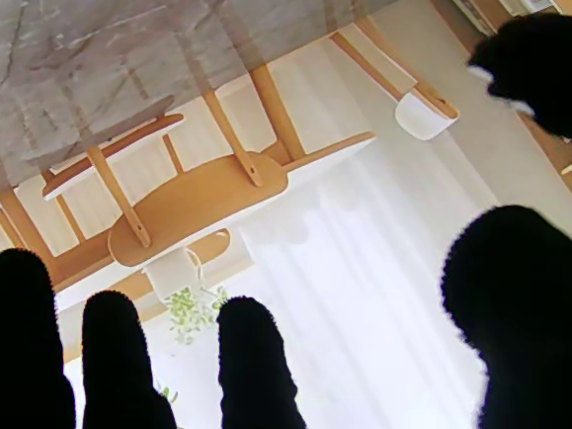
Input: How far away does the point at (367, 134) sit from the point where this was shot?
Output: Approx. 0.537m.
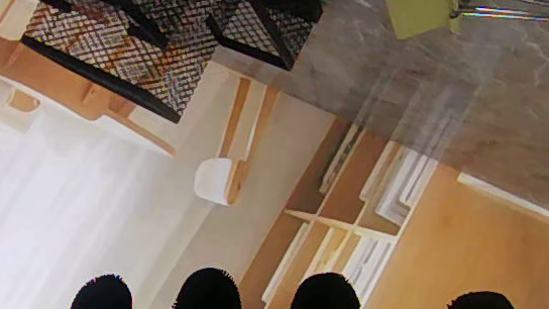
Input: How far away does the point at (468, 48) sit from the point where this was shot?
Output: Approx. 0.316m.
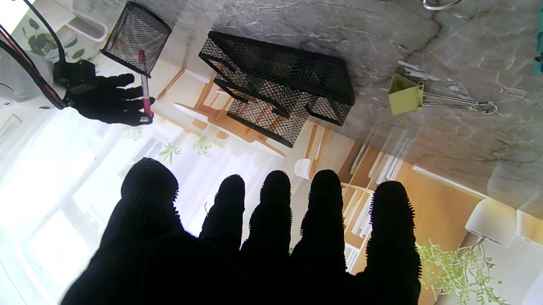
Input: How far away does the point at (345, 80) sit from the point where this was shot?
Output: Approx. 0.255m.
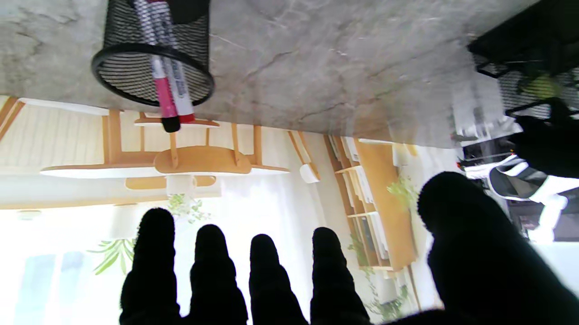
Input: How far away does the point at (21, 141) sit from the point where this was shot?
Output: Approx. 0.367m.
